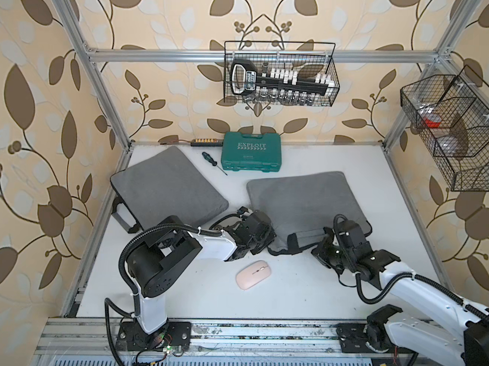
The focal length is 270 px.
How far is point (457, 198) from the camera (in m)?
0.887
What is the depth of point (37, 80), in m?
0.754
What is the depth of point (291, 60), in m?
0.934
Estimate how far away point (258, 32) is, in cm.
89.4
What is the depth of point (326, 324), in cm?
78.5
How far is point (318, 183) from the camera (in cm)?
107.0
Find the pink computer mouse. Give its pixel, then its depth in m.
(253, 272), 0.852 m
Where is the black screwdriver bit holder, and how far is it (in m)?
(196, 141), 1.224 m
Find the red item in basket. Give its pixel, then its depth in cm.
(430, 124), 84.0 cm
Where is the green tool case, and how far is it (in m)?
(242, 152), 1.152 m
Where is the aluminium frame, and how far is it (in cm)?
(61, 346), 74.2 cm
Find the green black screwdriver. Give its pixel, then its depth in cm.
(205, 154), 117.5 cm
